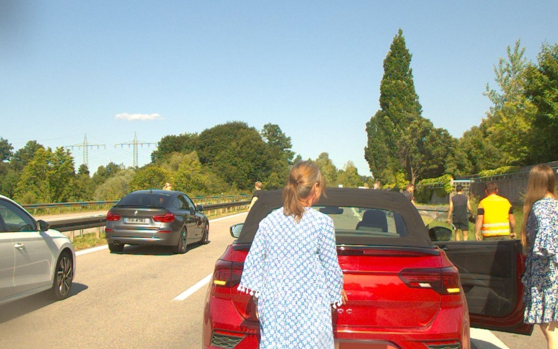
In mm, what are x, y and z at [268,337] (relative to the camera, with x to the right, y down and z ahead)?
(-52, 819, 3541)

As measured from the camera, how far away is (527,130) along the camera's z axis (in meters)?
34.7

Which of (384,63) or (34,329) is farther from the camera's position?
(384,63)

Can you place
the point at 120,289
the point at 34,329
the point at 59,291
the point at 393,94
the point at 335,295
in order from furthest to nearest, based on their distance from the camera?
the point at 393,94 → the point at 120,289 → the point at 59,291 → the point at 34,329 → the point at 335,295

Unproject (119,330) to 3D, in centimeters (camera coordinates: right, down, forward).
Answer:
(-173, 161, 718)

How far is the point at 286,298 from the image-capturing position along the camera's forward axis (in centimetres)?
353

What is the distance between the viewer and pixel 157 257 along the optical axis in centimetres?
1494

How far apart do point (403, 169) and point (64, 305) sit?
54999 millimetres

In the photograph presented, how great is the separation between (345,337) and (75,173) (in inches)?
2856

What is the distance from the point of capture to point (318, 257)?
3.65m

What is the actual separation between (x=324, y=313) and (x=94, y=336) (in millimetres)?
3778

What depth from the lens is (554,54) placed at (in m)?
27.2

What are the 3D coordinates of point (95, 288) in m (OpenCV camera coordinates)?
(-2.80, 1.66, 10.16)

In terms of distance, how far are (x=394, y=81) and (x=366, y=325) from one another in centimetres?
5863

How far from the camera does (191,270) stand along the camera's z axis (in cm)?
1264

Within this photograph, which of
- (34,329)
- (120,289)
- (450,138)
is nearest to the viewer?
(34,329)

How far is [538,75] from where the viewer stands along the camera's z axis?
1071 inches

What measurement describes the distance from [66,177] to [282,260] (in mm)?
73026

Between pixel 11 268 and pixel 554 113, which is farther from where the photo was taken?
pixel 554 113

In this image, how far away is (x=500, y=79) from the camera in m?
40.4

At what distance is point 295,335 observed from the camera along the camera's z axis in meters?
3.49

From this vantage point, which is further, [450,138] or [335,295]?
[450,138]

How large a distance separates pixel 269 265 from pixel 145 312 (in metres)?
4.98
